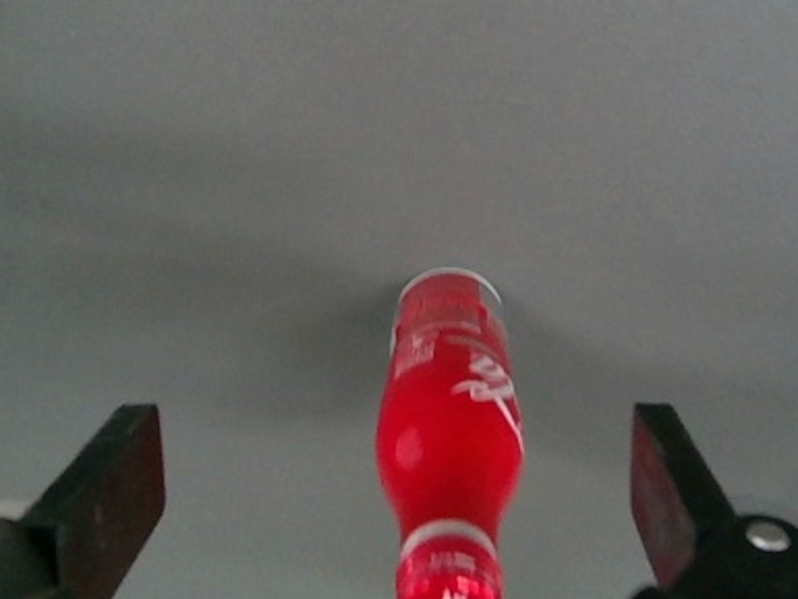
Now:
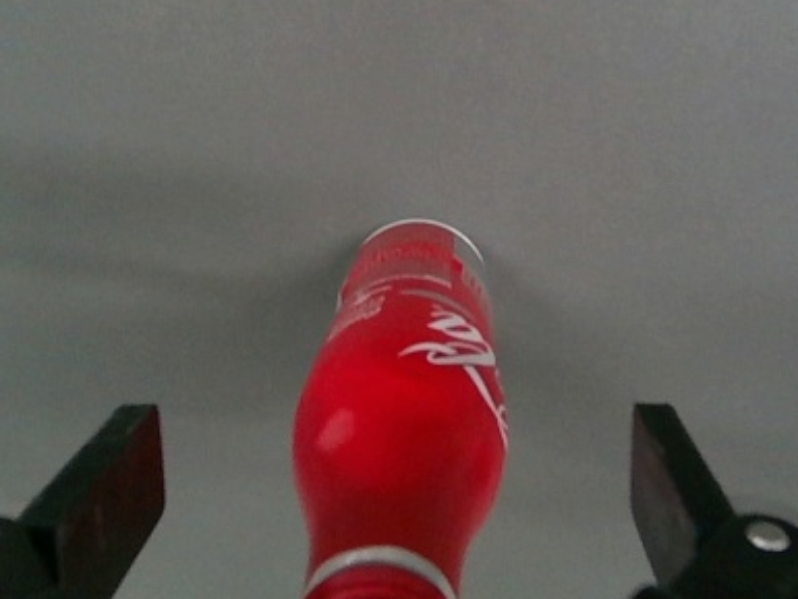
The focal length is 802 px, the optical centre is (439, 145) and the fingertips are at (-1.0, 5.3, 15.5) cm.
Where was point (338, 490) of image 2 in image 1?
[414, 486]
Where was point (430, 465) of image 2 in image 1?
[473, 468]
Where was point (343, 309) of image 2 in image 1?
[401, 347]
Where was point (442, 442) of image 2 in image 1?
[481, 453]
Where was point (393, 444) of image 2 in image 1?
[448, 455]
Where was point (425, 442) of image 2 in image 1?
[470, 452]
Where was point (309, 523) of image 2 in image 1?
[397, 509]
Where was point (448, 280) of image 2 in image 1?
[478, 326]
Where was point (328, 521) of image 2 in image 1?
[409, 507]
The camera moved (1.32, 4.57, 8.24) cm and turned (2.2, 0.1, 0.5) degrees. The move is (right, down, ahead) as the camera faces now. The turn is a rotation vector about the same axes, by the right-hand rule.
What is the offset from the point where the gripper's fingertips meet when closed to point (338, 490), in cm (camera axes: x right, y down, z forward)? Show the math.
In image 1: (414, 486)
Lens distortion: small
Corrected for the turn = (414, 486) rotated by (-2.2, -0.1, -0.5) degrees = (415, 523)
Disparity in x = 415 - 338 = 77 px
Pixels from centre = 415 - 439 = -24 px
Depth = (focal length × move right - pixels from centre × move ahead) / disparity = (802 × 1.32 - (-24) × 8.24) / 77 = (1058.64 - (-197.76)) / 77 = 1256.4 / 77 = 16.3 cm
Right of the camera = (x - centre x) × depth / focal length = (338 - 439) × 16.3 / 802 = -2.1 cm
Down from the camera = (y - centre y) × depth / focal length = (490 - 145) × 16.3 / 802 = 7.0 cm
Offset = (right, down, depth) - fingertips = (-2.1, 7.0, 16.3) - (-1.0, 5.3, 15.5) = (-1.1, 1.7, 0.8) cm
Between the fingers? no
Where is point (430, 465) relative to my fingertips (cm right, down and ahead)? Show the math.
In image 1: (473, 468)
Lens distortion: small
Corrected for the turn = (473, 468) rotated by (-2.2, -0.1, -0.5) degrees = (475, 504)
Disparity in x = 475 - 430 = 45 px
Pixels from centre = 475 - 439 = 36 px
Depth = (focal length × move right - pixels from centre × move ahead) / disparity = (802 × 1.32 - 36 × 8.24) / 45 = (1058.64 - 296.64) / 45 = 762 / 45 = 16.9 cm
Right of the camera = (x - centre x) × depth / focal length = (430 - 439) × 16.9 / 802 = -0.2 cm
Down from the camera = (y - centre y) × depth / focal length = (465 - 145) × 16.9 / 802 = 6.7 cm
Offset = (right, down, depth) - fingertips = (-0.2, 6.7, 16.9) - (-1.0, 5.3, 15.5) = (0.8, 1.4, 1.4) cm
Between the fingers? maybe
